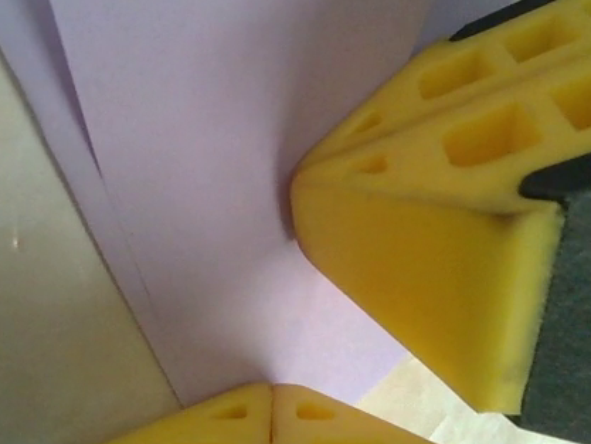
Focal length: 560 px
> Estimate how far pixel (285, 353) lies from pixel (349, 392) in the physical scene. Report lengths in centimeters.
~2.1 centimeters
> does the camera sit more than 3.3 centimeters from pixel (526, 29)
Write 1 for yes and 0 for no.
1
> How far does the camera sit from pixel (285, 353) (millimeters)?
~95 millimeters
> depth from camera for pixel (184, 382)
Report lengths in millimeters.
~83 millimeters
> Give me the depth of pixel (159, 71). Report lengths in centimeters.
~6.9 centimeters
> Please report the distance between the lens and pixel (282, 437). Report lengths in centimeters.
~7.3 centimeters
